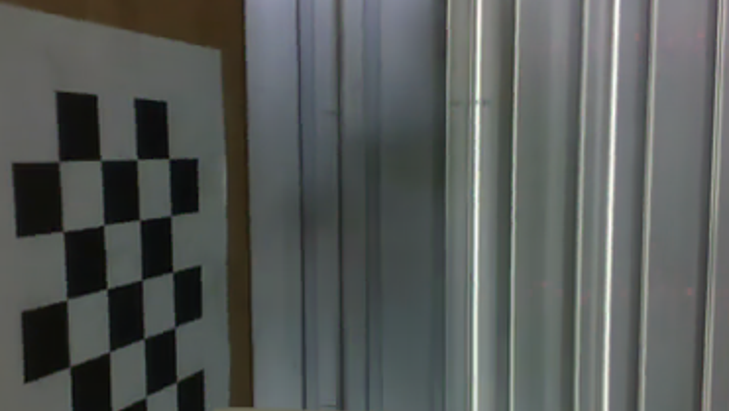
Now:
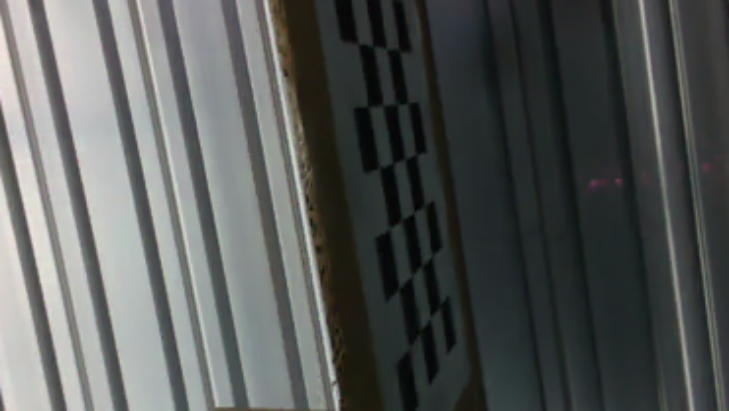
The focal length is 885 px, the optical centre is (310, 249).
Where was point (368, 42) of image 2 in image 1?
[91, 219]
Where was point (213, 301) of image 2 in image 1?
out of view
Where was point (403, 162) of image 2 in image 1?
[139, 341]
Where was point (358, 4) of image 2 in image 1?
[79, 181]
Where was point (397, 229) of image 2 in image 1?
out of view
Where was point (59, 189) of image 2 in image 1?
out of view
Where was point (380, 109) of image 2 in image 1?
[95, 295]
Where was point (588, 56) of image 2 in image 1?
[414, 229]
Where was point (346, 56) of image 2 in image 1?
[27, 252]
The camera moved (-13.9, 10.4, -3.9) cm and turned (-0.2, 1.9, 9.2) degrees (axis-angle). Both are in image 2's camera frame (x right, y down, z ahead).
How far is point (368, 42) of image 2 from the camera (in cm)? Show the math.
Match in image 1: (91, 219)
Lens distortion: small
With the camera's turn undone = (91, 219) rotated by (0.2, -1.9, -9.2) degrees = (57, 254)
Parallax in x = 57 − 368 = -311 px
Pixels from centre = 57 − 310 = -253 px
Depth = (focal length × move right − pixels from centre × move ahead) / parallax = (885 × (-13.9) − (-253) × (-3.9)) / (-311) = (-12301.5 − 986.7) / (-311) = -13288.2 / (-311) = 42.7 cm
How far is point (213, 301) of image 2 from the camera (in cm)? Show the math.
Match in image 1: out of view, so can't triangulate
Depth ≈ 58.8 cm
